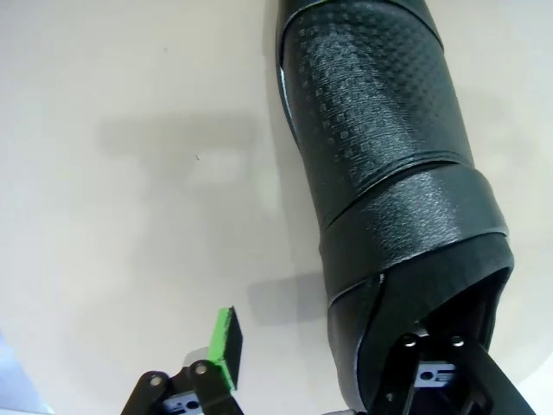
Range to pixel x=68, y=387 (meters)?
About 0.17 meters.
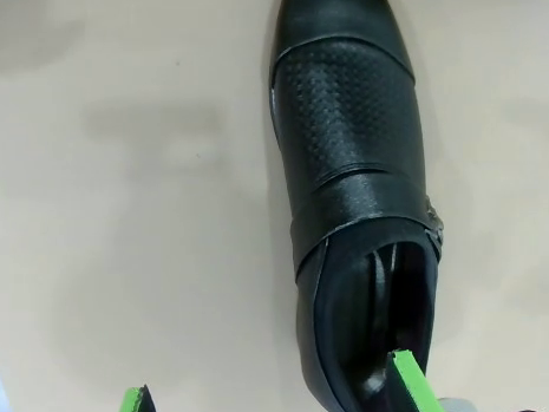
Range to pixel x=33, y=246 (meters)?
About 0.25 meters.
